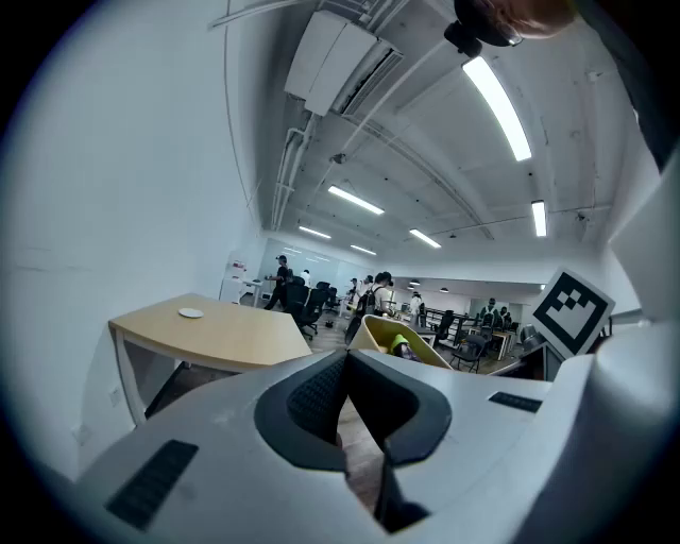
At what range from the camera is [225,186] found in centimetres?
126.7

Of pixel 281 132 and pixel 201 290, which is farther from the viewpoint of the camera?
pixel 281 132

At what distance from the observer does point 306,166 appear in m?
3.144

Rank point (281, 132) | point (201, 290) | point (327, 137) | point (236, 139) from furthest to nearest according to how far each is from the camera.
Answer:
1. point (327, 137)
2. point (281, 132)
3. point (201, 290)
4. point (236, 139)

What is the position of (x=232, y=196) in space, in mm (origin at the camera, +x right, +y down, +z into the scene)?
(-1259, -865, 1528)

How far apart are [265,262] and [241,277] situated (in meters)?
2.896

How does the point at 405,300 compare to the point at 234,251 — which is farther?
the point at 405,300

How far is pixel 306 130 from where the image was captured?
4.613 ft

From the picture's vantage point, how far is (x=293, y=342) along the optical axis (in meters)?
0.880

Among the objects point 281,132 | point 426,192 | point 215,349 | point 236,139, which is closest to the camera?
point 215,349

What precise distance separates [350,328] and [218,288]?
6.567ft

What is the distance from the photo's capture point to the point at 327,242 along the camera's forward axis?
5360 mm

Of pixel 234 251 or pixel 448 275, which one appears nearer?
pixel 234 251

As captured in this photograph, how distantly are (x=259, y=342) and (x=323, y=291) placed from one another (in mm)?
2460

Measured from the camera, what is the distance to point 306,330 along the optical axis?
3.212 m

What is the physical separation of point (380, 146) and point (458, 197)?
1.670 meters

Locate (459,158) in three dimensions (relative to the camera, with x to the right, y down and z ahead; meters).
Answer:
(1.762, -1.693, 1.789)

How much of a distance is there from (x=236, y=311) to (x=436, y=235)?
17.025ft

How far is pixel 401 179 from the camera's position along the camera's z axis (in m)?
2.840

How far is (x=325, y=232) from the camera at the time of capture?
5.344 m

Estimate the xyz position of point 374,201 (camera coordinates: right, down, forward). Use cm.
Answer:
(83.7, -181.2, 390.1)

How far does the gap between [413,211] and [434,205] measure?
600 millimetres

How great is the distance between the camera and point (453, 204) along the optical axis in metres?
2.971
